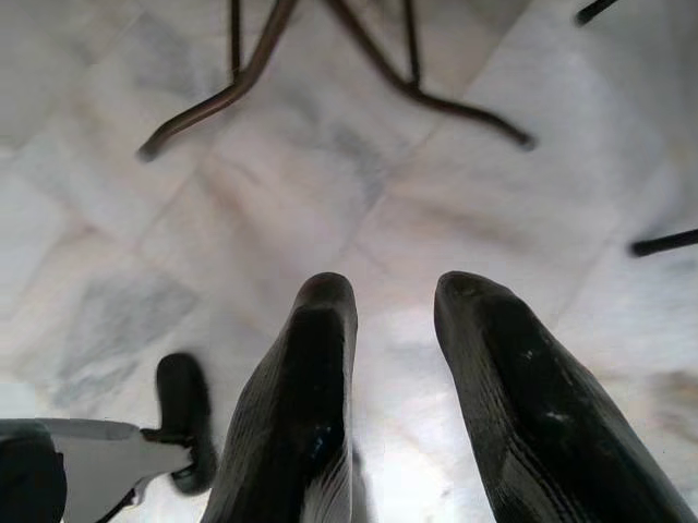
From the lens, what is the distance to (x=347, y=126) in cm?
73.6

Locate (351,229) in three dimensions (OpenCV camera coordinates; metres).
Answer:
(0.002, -0.043, 0.695)

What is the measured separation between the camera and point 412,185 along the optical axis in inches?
28.02

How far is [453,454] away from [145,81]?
853 mm

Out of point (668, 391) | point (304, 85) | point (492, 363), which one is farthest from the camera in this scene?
point (304, 85)

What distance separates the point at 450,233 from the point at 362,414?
308mm

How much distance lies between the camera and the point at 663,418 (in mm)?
637

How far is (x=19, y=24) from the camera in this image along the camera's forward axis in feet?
2.888

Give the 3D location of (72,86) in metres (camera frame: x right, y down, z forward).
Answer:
(-0.545, -0.334, 0.853)

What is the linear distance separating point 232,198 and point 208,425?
0.348m

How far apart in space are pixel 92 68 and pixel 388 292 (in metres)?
0.736

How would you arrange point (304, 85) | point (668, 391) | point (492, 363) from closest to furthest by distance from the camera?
point (492, 363) → point (668, 391) → point (304, 85)

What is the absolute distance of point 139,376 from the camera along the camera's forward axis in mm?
653

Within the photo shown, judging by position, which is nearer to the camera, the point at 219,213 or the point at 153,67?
the point at 219,213

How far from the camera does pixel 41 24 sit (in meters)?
0.880

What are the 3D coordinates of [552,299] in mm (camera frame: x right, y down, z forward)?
(313, 66, 677)

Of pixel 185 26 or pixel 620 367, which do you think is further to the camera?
pixel 185 26

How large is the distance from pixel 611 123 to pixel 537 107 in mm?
154

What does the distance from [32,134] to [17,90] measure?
11.1cm

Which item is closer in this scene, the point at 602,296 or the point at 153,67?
the point at 602,296

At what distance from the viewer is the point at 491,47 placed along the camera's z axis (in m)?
0.836

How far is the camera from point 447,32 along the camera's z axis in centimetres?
82.6

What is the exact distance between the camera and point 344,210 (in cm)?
70.2
